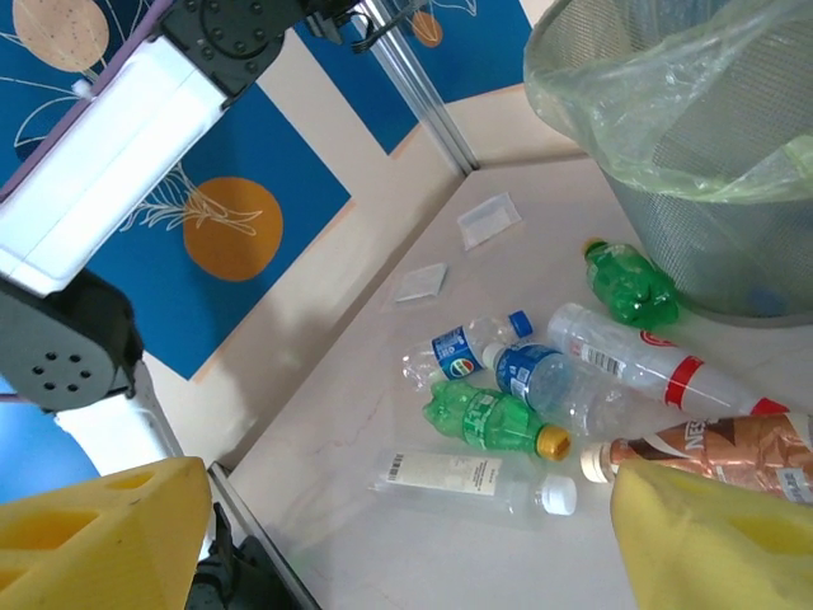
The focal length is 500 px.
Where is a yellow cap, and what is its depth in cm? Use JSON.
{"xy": [554, 439], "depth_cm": 43.1}
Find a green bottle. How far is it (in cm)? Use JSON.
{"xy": [492, 420], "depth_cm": 46.5}
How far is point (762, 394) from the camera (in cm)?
39.5
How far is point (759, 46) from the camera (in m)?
0.247
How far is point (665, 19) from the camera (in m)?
0.458
